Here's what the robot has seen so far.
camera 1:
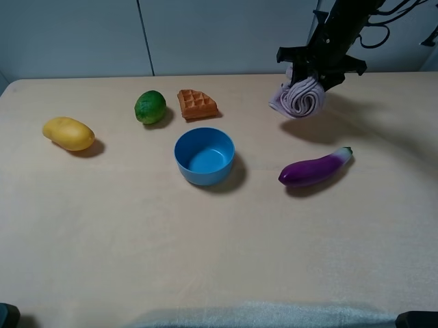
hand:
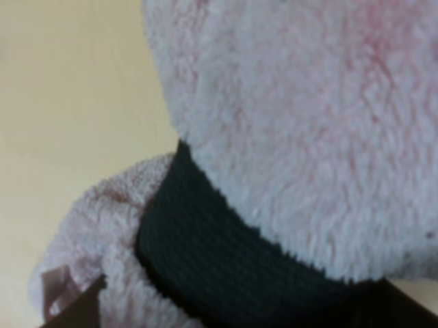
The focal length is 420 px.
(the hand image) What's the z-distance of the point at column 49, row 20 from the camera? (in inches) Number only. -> 7.8
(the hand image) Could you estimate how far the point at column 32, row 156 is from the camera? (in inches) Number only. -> 8.6
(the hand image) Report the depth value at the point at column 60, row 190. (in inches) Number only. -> 8.7
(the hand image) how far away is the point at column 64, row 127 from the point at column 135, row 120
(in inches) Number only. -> 1.5
